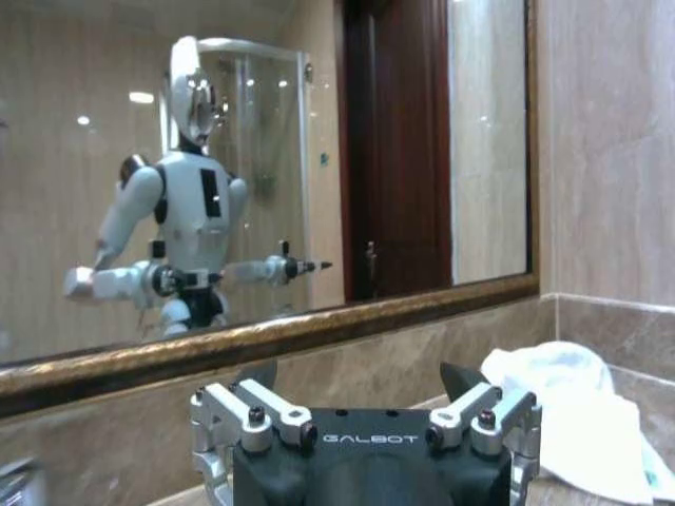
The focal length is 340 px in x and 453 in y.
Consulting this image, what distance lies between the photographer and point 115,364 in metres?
0.399

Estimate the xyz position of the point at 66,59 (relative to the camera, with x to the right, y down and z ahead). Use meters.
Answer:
(-1.087, -0.581, 1.337)

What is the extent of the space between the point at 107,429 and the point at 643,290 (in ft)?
3.289

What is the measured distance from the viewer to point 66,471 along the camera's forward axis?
37.2 centimetres

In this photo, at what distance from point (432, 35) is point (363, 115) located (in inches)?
20.71

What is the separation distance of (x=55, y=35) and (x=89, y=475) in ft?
4.579

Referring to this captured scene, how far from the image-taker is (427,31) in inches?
52.81

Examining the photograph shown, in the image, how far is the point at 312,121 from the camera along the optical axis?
2.072 m

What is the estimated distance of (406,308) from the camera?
63.3 centimetres

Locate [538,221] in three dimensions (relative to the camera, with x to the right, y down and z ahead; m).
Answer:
(0.474, -0.065, 0.837)

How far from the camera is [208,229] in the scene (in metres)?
1.045

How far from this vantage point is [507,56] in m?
1.008

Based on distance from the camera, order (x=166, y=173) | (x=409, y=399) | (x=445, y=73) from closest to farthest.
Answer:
1. (x=409, y=399)
2. (x=166, y=173)
3. (x=445, y=73)

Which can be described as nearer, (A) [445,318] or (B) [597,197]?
(A) [445,318]

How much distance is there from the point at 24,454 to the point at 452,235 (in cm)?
111.0

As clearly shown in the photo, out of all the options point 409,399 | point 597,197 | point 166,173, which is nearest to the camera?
point 409,399

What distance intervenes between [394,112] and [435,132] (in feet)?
0.963

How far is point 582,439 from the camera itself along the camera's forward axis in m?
0.457

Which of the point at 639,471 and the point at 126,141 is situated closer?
the point at 639,471

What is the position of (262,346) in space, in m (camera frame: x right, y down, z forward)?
(-0.117, 0.096, 0.491)

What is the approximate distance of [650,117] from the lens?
73.8 centimetres

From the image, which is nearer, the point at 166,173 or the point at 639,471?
the point at 639,471

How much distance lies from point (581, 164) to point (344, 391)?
0.741 metres
